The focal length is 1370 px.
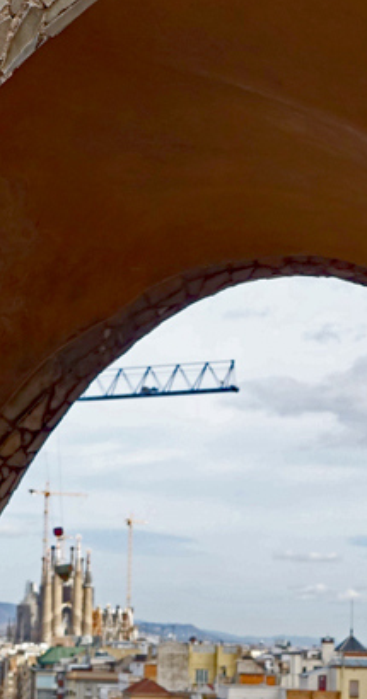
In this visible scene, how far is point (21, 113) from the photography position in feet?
12.6

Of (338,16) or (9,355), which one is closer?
(338,16)

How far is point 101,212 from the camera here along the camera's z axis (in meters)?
4.16

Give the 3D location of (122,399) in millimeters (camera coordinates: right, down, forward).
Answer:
(-2575, 2123, 57457)

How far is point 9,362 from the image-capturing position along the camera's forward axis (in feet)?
14.1

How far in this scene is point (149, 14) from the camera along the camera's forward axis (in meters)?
3.31

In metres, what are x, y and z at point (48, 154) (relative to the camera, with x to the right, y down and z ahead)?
(-0.38, -0.55, 3.95)

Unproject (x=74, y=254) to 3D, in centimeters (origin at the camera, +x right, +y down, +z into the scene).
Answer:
(-34, -29, 426)

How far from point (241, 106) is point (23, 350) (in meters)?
1.12

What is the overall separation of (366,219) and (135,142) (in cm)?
80

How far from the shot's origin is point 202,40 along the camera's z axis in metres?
3.36

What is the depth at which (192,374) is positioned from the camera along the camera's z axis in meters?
55.4

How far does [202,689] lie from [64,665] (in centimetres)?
1421

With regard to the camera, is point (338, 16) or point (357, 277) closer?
point (338, 16)

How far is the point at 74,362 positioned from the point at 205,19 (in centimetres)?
152

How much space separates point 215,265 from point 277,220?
1.07 ft

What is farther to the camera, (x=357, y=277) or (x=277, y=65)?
(x=357, y=277)

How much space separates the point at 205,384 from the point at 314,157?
50.9 m

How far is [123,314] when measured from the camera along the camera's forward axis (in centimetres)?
449

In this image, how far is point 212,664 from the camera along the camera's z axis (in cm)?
5567

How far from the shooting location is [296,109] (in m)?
3.56
